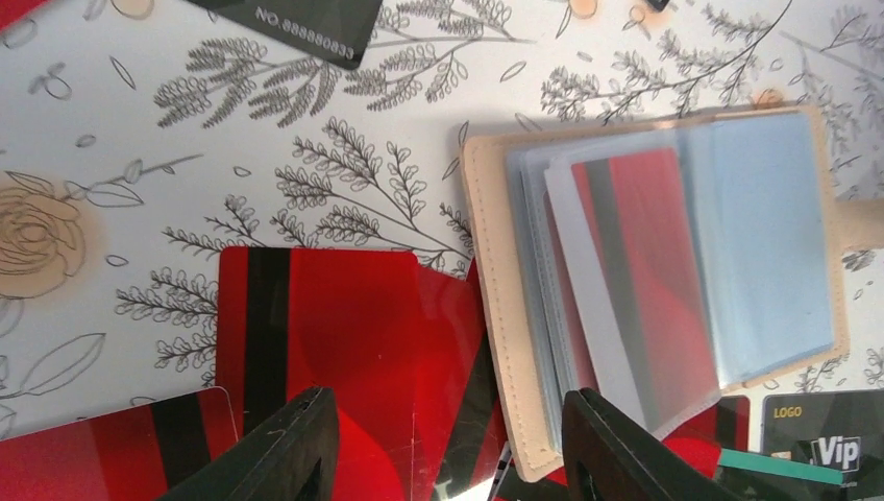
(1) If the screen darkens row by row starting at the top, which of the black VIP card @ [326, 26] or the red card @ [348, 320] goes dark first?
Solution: The black VIP card
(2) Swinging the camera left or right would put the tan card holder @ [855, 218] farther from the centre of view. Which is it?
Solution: Left
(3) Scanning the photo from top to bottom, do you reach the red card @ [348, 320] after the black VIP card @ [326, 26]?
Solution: Yes
